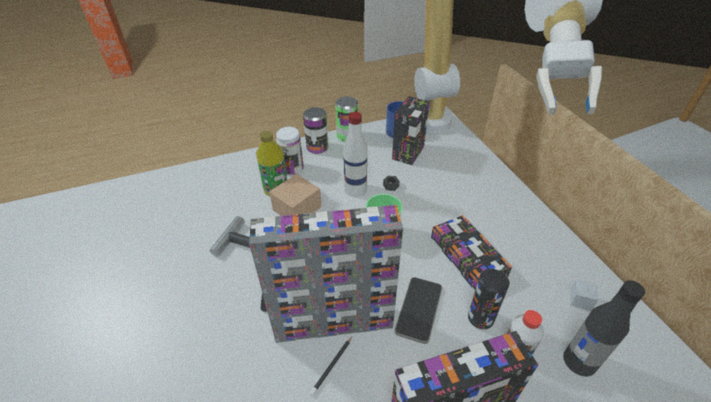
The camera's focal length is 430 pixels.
Now determine: the box at [468, 249] or the jar at [291, 149], which is farther from the camera? Answer in a sentence.
I think the jar.
Now determine: the bottle at [603, 331] or the spot at pixel [215, 120], which is farther from the camera? Answer in a sentence.
I think the spot at pixel [215, 120].
Now determine: the spot at pixel [312, 133] or the spot at pixel [324, 228], which is farther from the camera? Answer in a sentence.
I think the spot at pixel [312, 133].
Now determine: the spot at pixel [513, 106] or the spot at pixel [363, 295], which is farther from the camera? Answer in a sentence.
I think the spot at pixel [513, 106].
Between the jar at [291, 149] and the bottle at [603, 331], how far is it? Measure in centimetres. Tell me briefly.
Roughly 79.5 centimeters in a straight line.
How far away does the spot at pixel [212, 319] sit from the point where this was shot? Measure in centimetres. Tell me briefly.
About 87.6 centimeters.
